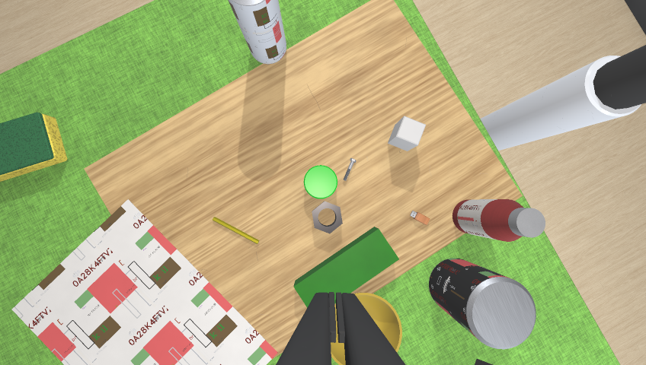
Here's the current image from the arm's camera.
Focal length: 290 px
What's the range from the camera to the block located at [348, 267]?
37.7 centimetres.
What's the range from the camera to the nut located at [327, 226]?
38.9 centimetres.
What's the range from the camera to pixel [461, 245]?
41.4 centimetres.
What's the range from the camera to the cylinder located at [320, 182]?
38.7 centimetres.
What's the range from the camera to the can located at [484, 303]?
30.0 centimetres.
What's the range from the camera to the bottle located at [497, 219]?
32.0 centimetres.
